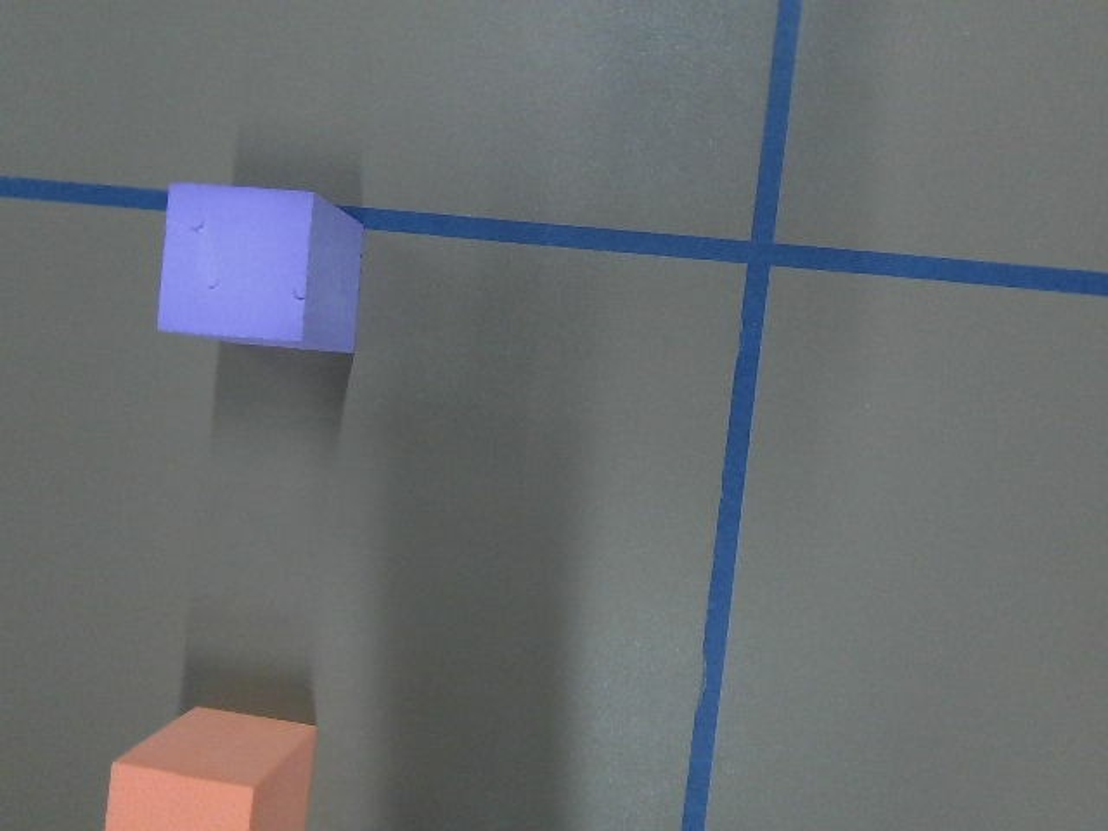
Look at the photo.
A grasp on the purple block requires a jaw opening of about 8.2 centimetres.
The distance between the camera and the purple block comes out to 31.9 centimetres.
